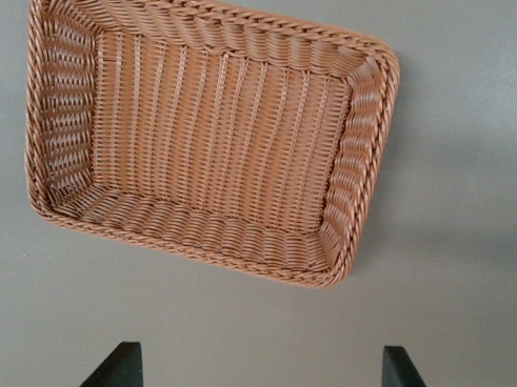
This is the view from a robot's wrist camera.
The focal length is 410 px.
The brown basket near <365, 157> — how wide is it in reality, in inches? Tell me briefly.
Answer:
It measures about 9.6 in.
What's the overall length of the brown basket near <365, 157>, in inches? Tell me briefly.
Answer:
Maybe 13.6 in.
